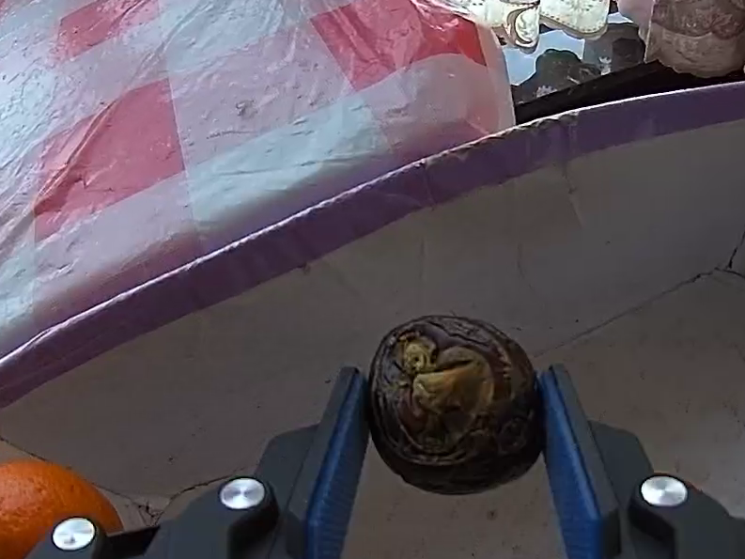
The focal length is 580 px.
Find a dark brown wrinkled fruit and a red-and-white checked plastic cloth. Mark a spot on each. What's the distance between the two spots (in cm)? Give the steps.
Dark brown wrinkled fruit: at (456, 411), depth ≈ 10.8 cm
Red-and-white checked plastic cloth: at (127, 16), depth ≈ 22.4 cm
Difference in the image plane ≈ 20.6 cm
Depth difference = 22.4 − 10.8 = 11.6 cm
Total distance = √(difference in the image plane² + depth difference²) = √(20.6² + 11.6²) = 23.6 cm
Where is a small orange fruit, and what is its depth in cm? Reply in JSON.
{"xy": [17, 500], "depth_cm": 8.3}
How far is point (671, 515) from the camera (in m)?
0.072
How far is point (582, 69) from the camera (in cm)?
112.0
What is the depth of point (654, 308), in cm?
24.7
